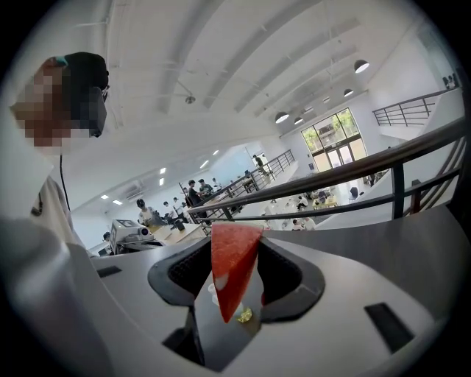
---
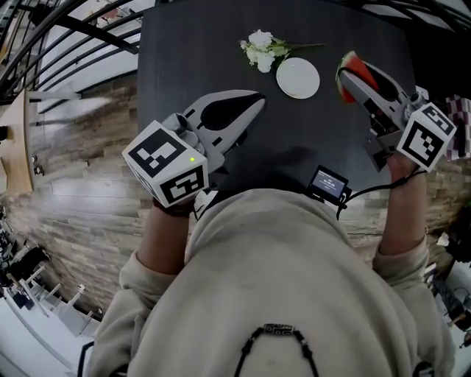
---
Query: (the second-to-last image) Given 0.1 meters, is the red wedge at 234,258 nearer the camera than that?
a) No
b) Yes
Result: b)
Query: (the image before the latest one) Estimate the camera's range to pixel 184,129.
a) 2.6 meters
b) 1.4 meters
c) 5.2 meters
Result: a)
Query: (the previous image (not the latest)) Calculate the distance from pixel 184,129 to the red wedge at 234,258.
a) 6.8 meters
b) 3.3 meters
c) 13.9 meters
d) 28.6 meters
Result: b)
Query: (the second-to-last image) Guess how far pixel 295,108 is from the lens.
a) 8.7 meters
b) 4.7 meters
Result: b)
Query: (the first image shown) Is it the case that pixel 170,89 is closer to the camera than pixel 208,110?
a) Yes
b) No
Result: a)
